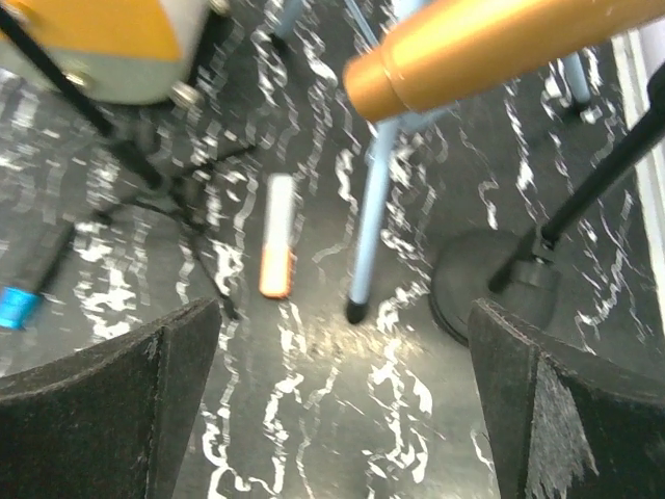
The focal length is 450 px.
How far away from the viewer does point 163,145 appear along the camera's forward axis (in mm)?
473

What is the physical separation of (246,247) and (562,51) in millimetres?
347

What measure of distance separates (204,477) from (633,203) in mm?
459

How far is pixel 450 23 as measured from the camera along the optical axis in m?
0.130

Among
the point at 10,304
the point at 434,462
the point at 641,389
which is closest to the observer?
the point at 641,389

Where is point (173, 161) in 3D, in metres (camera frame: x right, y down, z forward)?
(-0.160, -0.088, 0.466)

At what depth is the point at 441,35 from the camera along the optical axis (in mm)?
132

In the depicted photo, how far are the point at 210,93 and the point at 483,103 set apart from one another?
288mm

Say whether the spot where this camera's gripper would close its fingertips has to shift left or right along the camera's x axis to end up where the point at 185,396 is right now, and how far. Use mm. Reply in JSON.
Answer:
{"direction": "left", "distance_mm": 42}

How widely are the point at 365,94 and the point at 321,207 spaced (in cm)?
28.2

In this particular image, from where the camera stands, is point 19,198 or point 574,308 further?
point 19,198

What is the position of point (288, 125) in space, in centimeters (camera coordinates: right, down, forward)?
(-4.5, -12.8, 46.9)

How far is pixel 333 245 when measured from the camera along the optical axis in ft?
1.394

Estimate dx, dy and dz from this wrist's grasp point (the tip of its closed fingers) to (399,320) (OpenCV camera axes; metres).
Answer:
(0.057, 0.044, 0.249)

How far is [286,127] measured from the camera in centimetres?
46.9

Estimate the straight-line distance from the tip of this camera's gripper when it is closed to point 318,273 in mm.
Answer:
269

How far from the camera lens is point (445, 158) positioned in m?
0.444

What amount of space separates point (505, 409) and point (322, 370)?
0.297 m

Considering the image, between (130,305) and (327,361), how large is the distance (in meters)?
0.188

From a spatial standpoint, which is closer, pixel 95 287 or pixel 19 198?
pixel 95 287

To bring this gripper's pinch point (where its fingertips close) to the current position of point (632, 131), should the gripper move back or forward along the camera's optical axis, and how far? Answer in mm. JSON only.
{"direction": "forward", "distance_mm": 19}

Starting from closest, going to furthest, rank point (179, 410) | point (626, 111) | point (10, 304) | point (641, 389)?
point (641, 389) → point (179, 410) → point (10, 304) → point (626, 111)

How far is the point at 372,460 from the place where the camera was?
365 mm

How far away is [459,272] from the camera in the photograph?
15.57 inches

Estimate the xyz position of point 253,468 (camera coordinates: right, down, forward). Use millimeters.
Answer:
(-65, 179, 371)

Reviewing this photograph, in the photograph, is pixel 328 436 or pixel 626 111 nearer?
pixel 328 436

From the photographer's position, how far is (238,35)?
1.675ft
